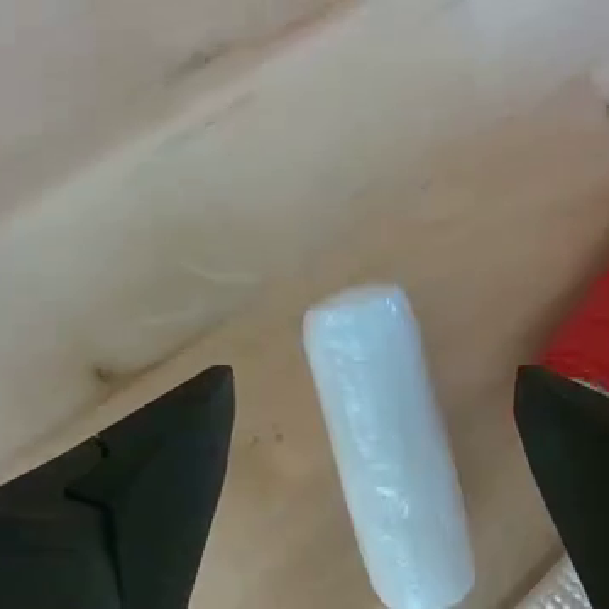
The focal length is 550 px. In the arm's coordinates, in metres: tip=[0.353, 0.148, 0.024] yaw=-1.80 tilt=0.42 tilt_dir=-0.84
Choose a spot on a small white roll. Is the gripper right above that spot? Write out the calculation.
Small white roll: pixel (388, 444)
Spot straight below the gripper: (371, 387)
Error right in the image ≈ 0.004 m
Error up in the image ≈ -0.013 m
Image right, in the arm's axes = (cos(yaw), sin(yaw)) = (cos(-1.80), sin(-1.80)) = (-0.227, -0.974)
Image up, in the arm's axes = (-sin(yaw), cos(yaw)) = (0.974, -0.227)
Move = error right * image right + error up * image up = 0.004 * (-0.227, -0.974) + (-0.013) * (0.974, -0.227) = (-0.014, -0.001) m
Target = tip + move = (0.353, 0.148) + (-0.014, -0.001) = (0.339, 0.147) m
Length of the move = sqrt((-0.014)^2 + (-0.001)^2) = 0.014 m
Lined up (within 0.02 m)? 0.014 < 0.02, so yes
